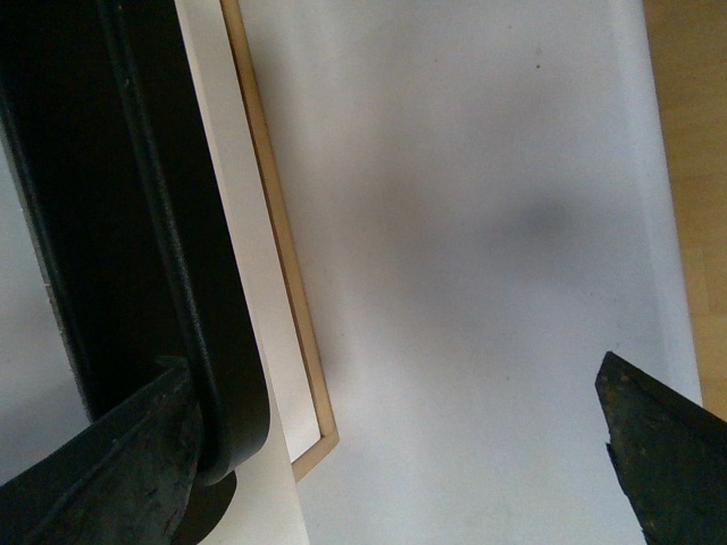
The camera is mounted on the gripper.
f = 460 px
Seen from the camera, point (130, 215) lies at a depth of 3.5 in.
From point (130, 215) to the black handle seen at (149, 227) it is 0.2 in.
From the lens, the black handle seen at (149, 227) is about 3.4 in away.
Point (132, 430) lies at a distance from point (453, 98) of about 7.6 in.
The camera sees point (452, 58) at a depth of 8.1 in.
